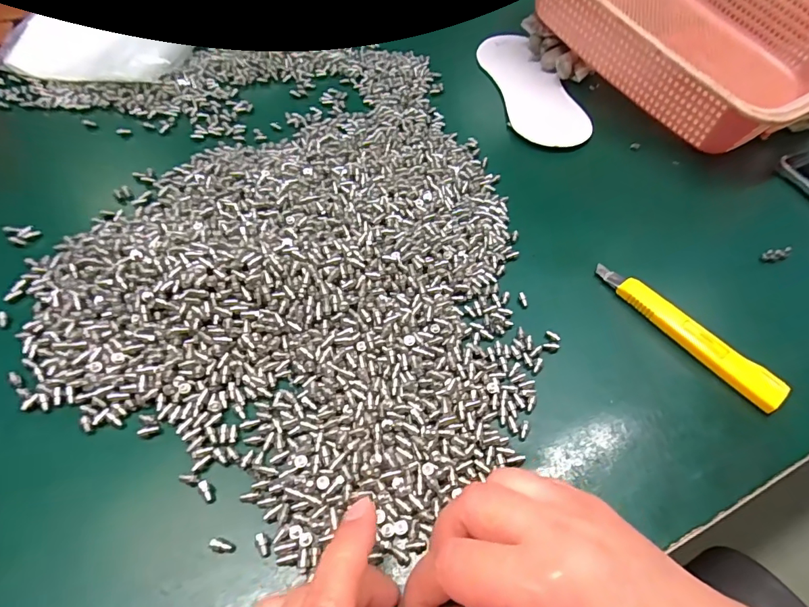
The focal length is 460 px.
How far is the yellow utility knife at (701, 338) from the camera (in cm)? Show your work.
Opposite edges: (600, 263), (782, 403)
Real size across the view ≈ 14.8 cm
Apparent size = √((782 − 600)² + (403 − 263)²) = 230 px
Distance from the camera = focal length × real size / apparent size = 460 × 14.8 / 230 = 29.6 cm
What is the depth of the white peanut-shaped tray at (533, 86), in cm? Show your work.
Opposite edges: (486, 38), (571, 147)
Real size across the view ≈ 14.2 cm
Apparent size = √((571 − 486)² + (147 − 38)²) = 138 px
Distance from the camera = focal length × real size / apparent size = 460 × 14.2 / 138 = 47.3 cm
